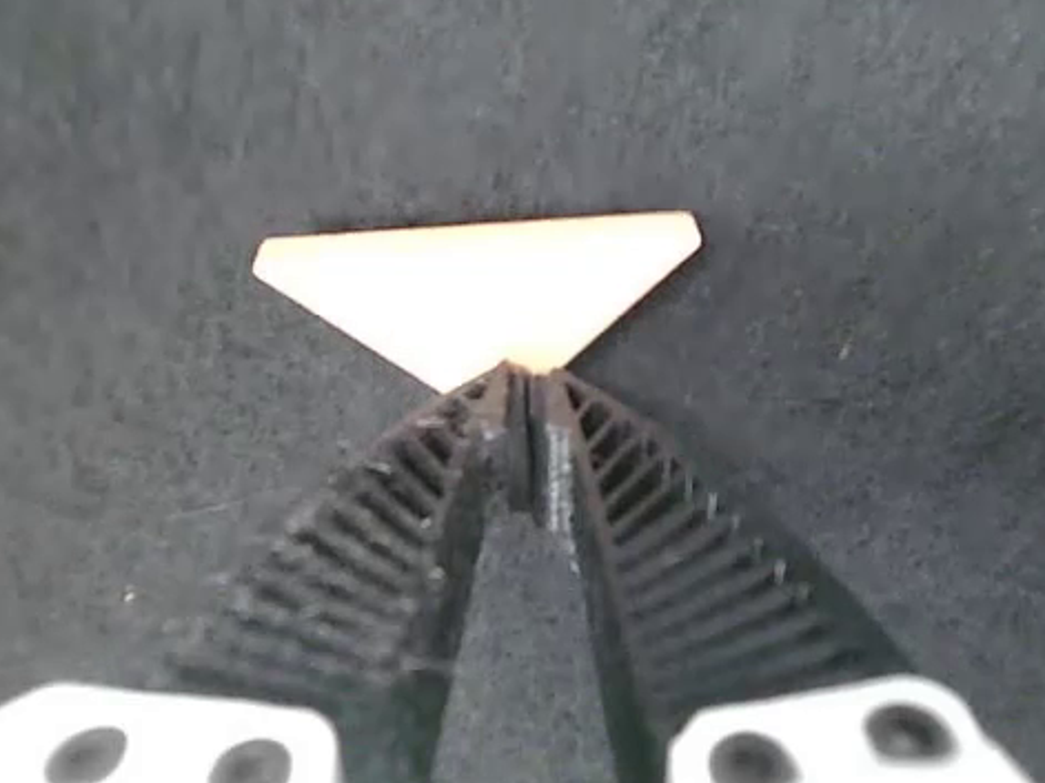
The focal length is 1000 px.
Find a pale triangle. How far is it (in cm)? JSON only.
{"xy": [482, 278], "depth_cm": 11.3}
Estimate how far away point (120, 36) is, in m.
0.107
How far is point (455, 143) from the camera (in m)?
0.111
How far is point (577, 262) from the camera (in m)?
0.113
